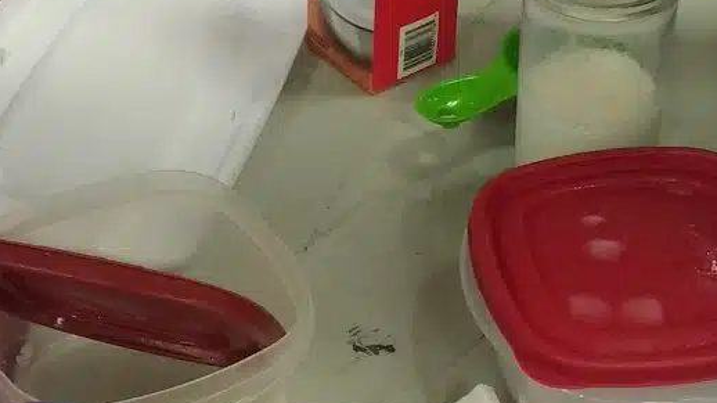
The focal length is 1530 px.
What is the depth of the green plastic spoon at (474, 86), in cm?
77.7
